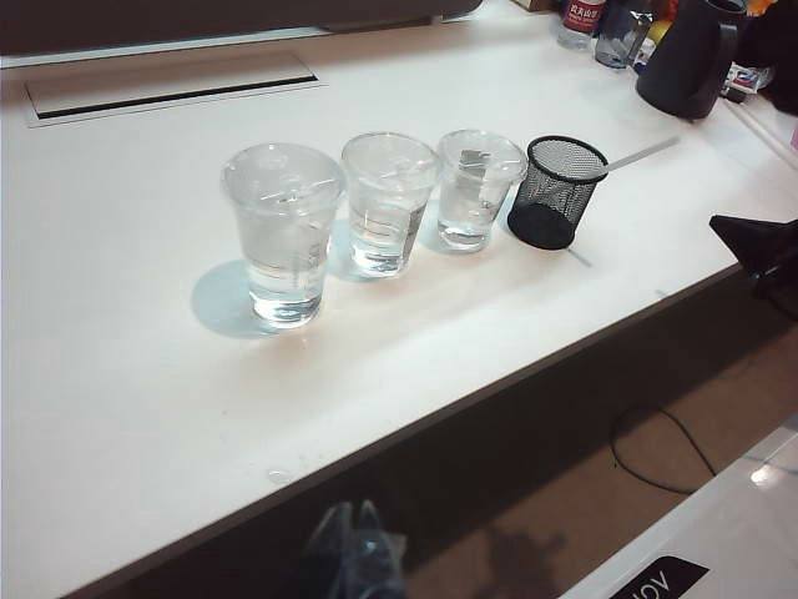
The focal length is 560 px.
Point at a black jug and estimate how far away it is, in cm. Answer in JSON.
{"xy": [682, 77], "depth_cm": 93.5}
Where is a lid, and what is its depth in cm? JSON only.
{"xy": [486, 156], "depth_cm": 58.5}
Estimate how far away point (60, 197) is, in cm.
59.9
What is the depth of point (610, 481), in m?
1.307
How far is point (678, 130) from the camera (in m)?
0.938
